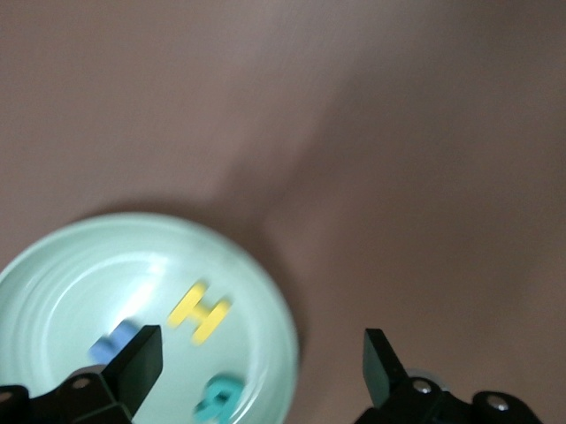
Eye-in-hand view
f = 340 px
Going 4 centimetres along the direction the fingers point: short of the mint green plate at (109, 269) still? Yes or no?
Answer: yes
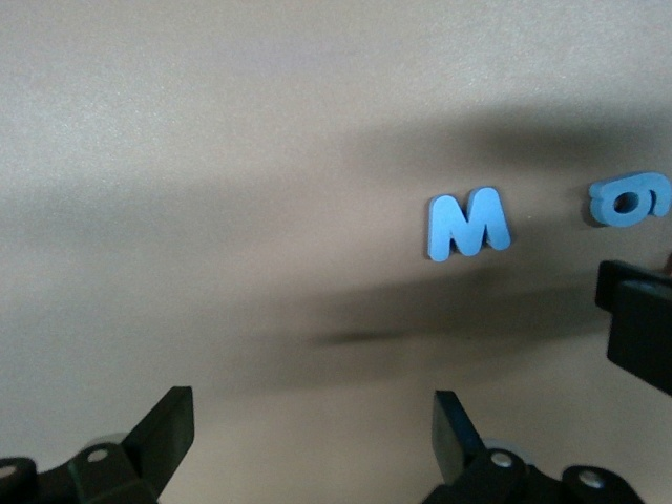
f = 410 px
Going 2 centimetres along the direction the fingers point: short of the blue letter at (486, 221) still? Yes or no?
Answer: yes
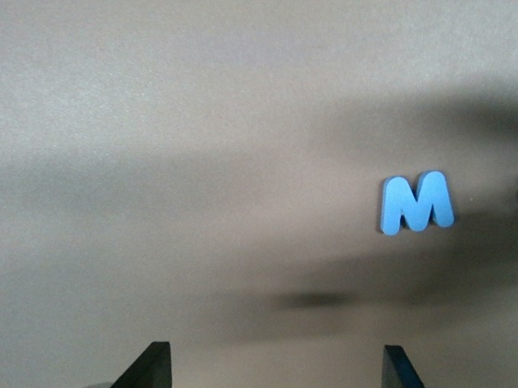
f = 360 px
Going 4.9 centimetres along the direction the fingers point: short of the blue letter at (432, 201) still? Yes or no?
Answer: no
